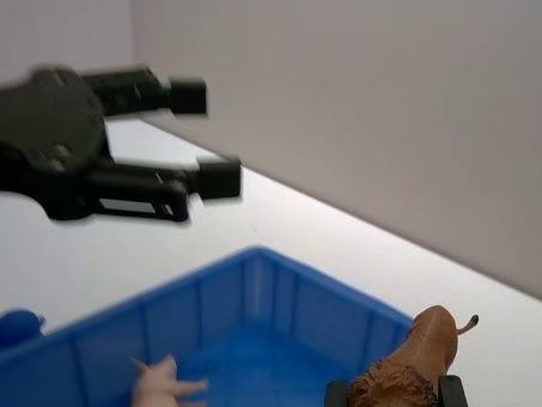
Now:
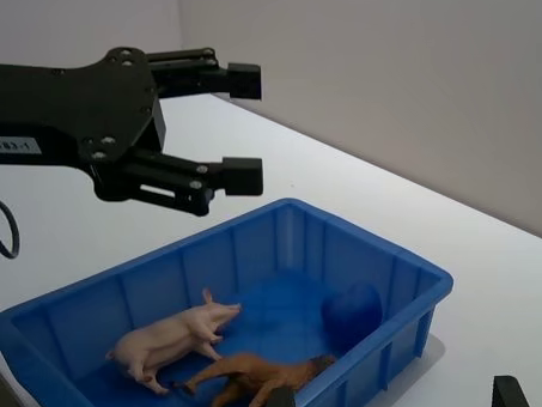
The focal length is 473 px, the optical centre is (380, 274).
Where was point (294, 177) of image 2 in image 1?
[256, 222]
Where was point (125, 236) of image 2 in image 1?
[75, 286]
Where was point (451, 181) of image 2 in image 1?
[419, 229]
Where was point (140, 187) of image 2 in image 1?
moved
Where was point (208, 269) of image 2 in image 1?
[172, 325]
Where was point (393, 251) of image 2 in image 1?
[369, 305]
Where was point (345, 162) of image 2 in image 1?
[310, 208]
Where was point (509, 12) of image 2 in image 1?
[475, 70]
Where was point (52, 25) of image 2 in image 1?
out of view
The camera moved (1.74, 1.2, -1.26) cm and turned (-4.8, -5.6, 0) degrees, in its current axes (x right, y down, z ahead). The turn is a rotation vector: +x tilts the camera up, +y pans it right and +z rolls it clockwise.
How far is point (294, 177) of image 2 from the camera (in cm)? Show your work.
In image 1: (256, 222)
Lens distortion: small
Without the rotation = (256, 222) rotated by (4.8, 5.6, 0) degrees = (303, 183)
Disparity in x = 303 − 294 = 9 px, too small to triangulate
Estimated depth ≈ 62.2 cm
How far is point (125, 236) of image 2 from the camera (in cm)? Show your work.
In image 1: (75, 286)
Lens distortion: small
Without the rotation = (75, 286) rotated by (4.8, 5.6, 0) degrees = (136, 247)
Disparity in x = 136 − 125 = 11 px
Pixels from centre = 136 − 380 = -244 px
Depth = (focal length × move right − pixels from centre × move ahead) / disparity = (473 × 1.74 − (-244) × (-1.26)) / 11 = (823.02 − 307.44) / 11 = 515.58 / 11 = 46.9 cm
